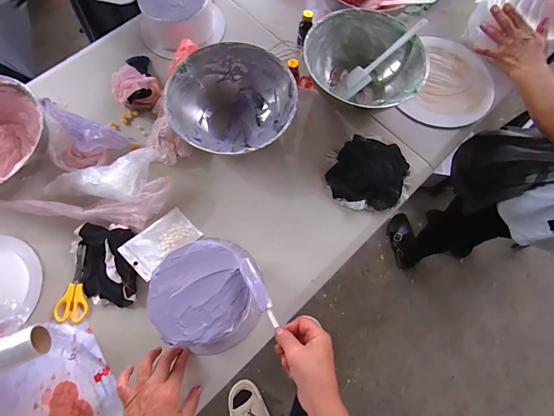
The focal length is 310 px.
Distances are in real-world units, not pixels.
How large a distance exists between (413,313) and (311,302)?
433mm

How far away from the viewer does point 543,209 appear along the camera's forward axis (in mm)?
700

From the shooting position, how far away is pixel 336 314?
4.182 ft

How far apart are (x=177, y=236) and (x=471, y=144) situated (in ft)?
2.543

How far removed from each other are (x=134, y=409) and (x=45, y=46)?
7.032ft

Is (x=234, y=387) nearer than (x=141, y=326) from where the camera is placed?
No

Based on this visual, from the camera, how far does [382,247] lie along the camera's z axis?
1383mm

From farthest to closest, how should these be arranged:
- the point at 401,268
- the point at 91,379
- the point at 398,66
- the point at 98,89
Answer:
the point at 401,268 → the point at 98,89 → the point at 398,66 → the point at 91,379

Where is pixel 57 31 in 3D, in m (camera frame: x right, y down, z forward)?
(-1.285, -1.033, 1.793)

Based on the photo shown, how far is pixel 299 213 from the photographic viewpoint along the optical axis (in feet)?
2.017

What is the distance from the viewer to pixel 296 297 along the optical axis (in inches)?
21.80

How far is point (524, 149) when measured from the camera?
69.6cm

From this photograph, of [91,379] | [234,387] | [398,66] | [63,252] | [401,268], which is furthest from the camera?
[401,268]

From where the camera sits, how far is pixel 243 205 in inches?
24.36

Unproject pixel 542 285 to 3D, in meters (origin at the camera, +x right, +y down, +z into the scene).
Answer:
(1.157, 0.340, 1.339)

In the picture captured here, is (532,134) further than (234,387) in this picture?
No

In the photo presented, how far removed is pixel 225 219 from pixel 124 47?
1.615ft

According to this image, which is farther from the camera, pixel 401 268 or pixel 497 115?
pixel 497 115

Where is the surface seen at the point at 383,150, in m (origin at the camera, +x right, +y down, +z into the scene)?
(0.225, -0.122, 0.649)

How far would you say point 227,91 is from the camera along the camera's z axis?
0.655 meters

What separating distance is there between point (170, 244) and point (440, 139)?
601 millimetres

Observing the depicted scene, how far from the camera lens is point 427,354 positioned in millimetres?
1252

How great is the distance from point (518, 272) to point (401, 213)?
22.17 inches
